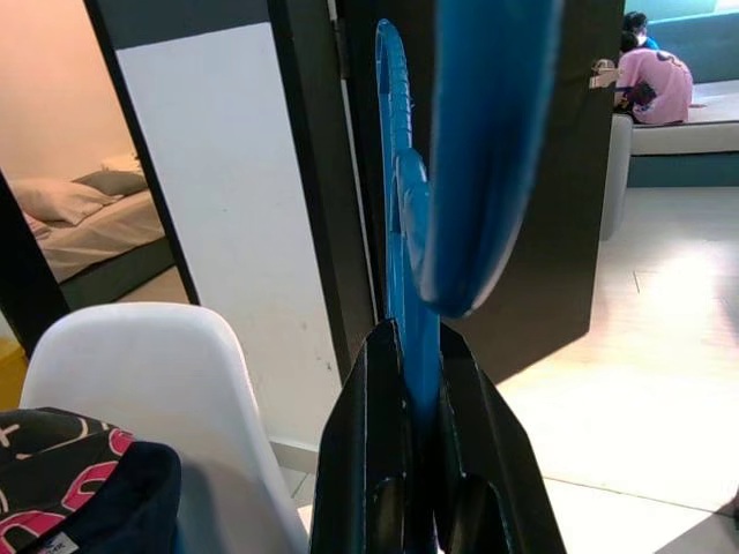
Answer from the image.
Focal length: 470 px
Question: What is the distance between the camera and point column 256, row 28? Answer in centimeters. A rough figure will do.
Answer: Approximately 71 cm.

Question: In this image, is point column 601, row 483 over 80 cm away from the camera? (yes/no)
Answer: Yes.

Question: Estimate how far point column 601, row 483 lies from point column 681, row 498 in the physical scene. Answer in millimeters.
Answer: Approximately 155 mm.

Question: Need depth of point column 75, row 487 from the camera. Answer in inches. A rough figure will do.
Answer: Approximately 13 in.

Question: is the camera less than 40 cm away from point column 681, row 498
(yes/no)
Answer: No.

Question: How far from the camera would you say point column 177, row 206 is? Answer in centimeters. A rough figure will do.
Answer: Approximately 93 cm.

